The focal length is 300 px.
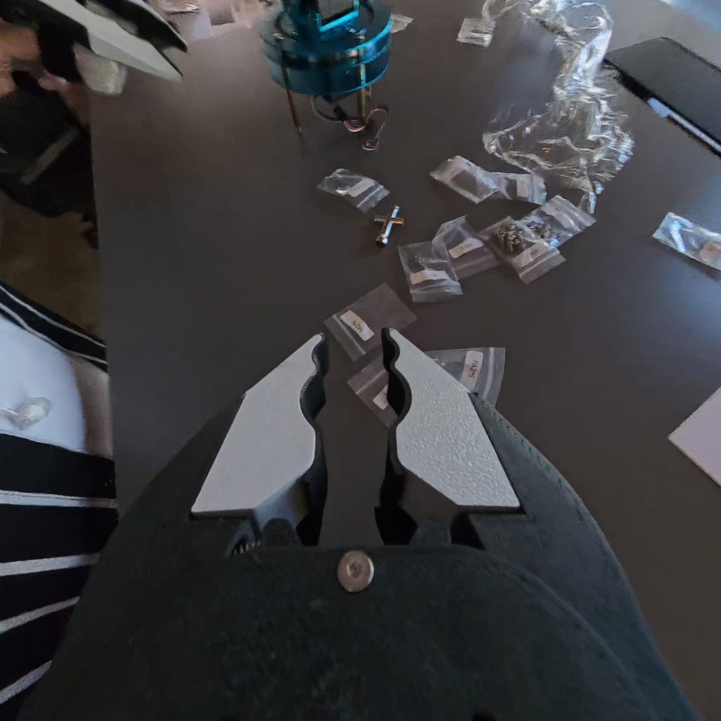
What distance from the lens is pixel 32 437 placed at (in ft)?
0.577

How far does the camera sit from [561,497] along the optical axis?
0.214 feet

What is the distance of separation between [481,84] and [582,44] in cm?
14.1

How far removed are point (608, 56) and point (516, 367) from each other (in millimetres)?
442

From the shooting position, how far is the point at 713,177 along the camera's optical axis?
0.283 meters

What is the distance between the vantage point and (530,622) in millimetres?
45

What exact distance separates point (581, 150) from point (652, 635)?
388mm

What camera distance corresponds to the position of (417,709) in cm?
3.7

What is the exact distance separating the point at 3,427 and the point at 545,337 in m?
0.343

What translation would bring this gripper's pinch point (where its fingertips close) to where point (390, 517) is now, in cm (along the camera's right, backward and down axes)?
(2.0, -3.0, 10.8)

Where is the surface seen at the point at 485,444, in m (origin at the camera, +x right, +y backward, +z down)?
(0.032, -0.078, 0.022)

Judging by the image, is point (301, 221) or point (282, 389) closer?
point (282, 389)

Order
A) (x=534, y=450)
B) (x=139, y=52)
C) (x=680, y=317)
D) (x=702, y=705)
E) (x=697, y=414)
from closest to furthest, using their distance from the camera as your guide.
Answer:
1. (x=534, y=450)
2. (x=702, y=705)
3. (x=697, y=414)
4. (x=680, y=317)
5. (x=139, y=52)

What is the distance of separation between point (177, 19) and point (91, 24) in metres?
1.472

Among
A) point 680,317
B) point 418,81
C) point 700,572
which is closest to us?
point 700,572

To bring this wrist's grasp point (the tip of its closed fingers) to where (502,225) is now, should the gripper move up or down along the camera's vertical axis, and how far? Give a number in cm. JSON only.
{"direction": "up", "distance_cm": 10.7}

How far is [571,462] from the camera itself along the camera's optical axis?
0.192 m

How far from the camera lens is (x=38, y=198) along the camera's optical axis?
1.227 metres

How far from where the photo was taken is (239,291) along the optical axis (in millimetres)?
252

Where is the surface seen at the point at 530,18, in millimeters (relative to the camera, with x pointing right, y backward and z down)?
(227, -404, -457)

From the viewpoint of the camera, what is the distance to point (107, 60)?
0.844 ft

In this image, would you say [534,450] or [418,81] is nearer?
[534,450]

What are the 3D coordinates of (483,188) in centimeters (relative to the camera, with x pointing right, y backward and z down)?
(11.5, -28.4, -16.2)

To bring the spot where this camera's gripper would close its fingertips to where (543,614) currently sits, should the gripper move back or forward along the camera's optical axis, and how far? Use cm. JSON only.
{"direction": "back", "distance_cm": 10.8}

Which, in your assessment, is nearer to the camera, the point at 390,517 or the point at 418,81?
the point at 390,517

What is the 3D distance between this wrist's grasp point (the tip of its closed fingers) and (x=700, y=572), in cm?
23.1

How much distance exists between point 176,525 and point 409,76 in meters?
0.493
